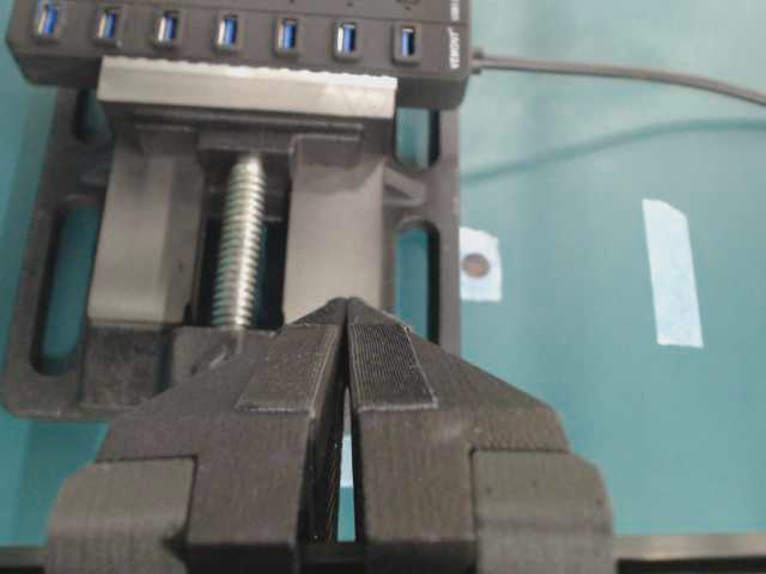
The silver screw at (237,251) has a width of 13 mm.
